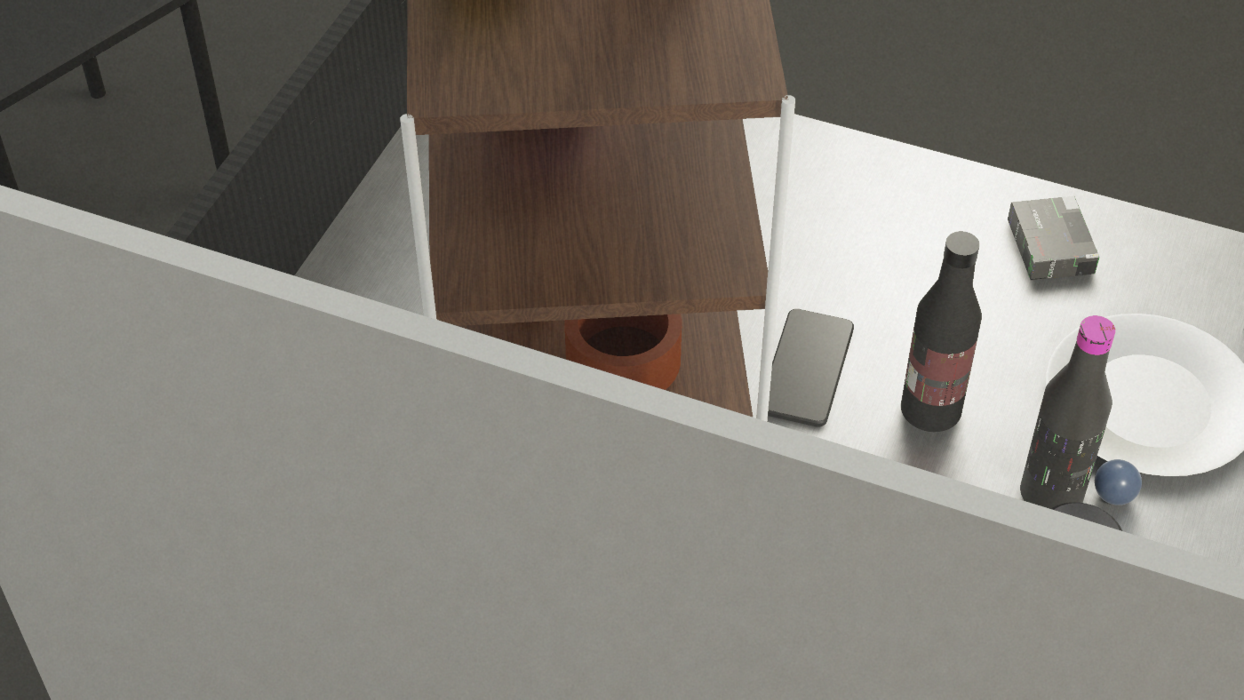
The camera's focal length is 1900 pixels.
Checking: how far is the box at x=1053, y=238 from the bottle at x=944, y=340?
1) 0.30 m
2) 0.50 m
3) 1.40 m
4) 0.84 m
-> 1
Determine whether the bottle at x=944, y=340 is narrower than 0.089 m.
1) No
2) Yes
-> 2
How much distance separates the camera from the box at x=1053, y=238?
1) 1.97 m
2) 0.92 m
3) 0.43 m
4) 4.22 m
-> 1
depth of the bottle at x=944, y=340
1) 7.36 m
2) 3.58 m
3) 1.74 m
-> 3
